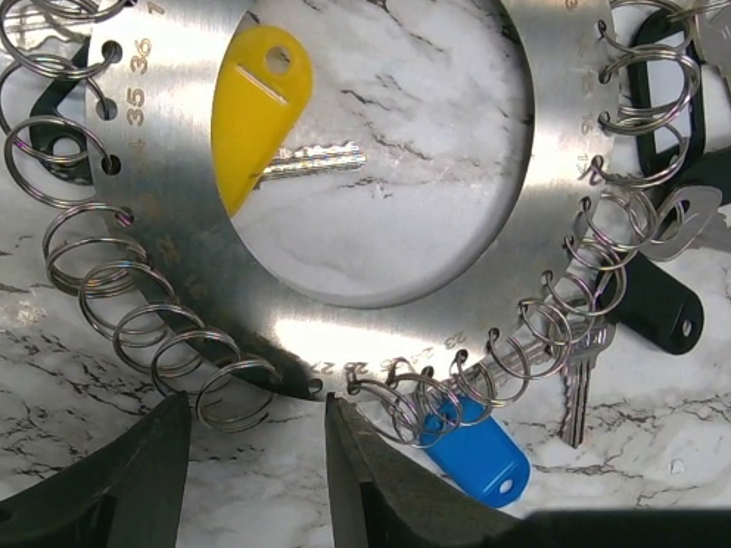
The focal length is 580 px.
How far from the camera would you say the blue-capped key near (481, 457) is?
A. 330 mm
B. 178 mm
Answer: B.
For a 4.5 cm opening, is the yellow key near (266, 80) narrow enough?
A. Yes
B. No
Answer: A.
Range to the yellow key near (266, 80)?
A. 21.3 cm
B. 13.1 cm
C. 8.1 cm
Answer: B.
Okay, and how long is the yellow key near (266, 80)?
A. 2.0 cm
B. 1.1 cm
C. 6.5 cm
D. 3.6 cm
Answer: D.
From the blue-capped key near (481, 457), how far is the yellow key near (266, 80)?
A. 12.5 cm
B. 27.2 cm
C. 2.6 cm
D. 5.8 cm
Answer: A.
